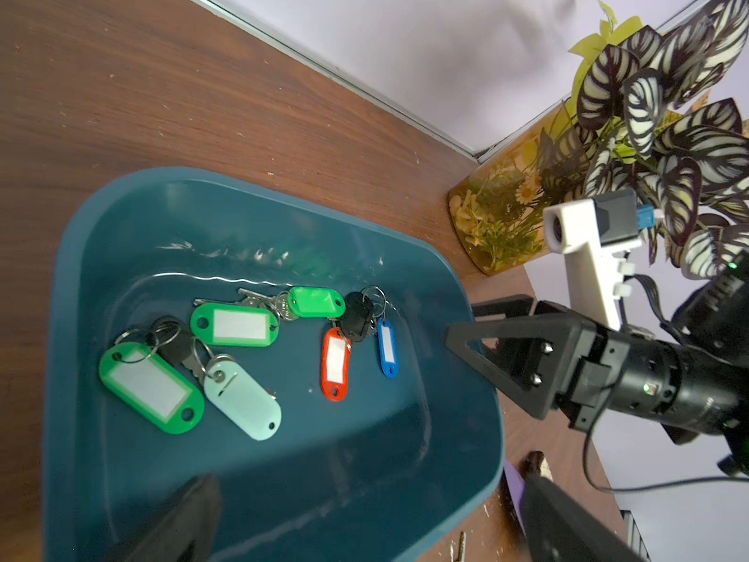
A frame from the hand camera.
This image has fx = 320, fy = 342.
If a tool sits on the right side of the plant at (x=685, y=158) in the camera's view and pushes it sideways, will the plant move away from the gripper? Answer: no
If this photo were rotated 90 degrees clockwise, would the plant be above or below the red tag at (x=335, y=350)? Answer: below
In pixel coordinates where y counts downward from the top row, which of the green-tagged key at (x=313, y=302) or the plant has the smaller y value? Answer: the plant
